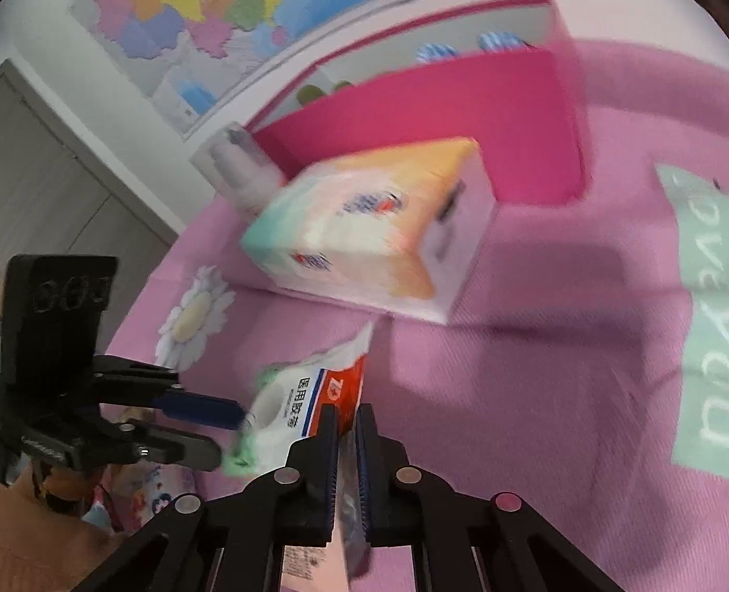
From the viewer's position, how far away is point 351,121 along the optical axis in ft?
0.567

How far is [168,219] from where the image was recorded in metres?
1.281

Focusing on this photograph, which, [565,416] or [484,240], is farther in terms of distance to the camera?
[484,240]

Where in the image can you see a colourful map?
[200,12]

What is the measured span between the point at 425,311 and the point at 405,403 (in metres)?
0.041

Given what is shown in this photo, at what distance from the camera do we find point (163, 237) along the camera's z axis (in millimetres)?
1273

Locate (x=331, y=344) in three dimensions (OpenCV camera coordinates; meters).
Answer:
(-0.018, 0.027, 0.174)

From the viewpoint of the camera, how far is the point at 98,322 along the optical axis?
16.1cm

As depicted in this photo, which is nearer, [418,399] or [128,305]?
[418,399]

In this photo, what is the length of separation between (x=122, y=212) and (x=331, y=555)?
1551 mm

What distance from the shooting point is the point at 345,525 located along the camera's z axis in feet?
0.299

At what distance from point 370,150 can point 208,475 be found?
0.742ft

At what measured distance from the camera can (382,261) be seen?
0.124m

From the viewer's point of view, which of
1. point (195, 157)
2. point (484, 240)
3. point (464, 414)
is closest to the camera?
point (464, 414)

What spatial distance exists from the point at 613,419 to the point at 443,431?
6.8cm

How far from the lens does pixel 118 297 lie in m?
1.131

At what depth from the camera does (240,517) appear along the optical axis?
0.179ft

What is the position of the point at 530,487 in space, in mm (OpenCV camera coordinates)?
(59, 64, 85)

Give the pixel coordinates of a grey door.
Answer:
(17, 184)

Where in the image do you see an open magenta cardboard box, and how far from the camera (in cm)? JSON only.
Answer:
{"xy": [449, 120], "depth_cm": 14.2}
